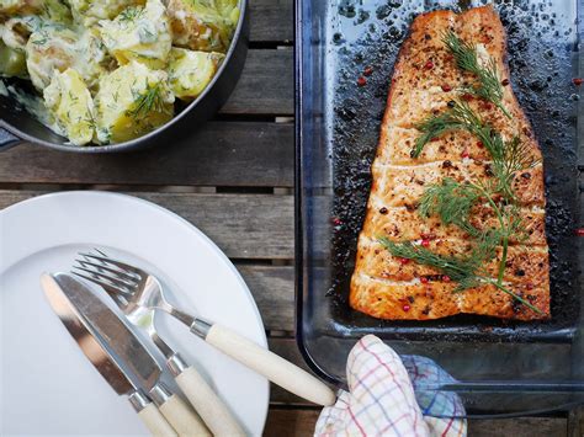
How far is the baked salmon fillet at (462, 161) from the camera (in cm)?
52.0
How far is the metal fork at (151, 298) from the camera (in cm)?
50.6
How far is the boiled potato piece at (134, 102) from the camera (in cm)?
44.5
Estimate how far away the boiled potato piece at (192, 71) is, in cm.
44.7
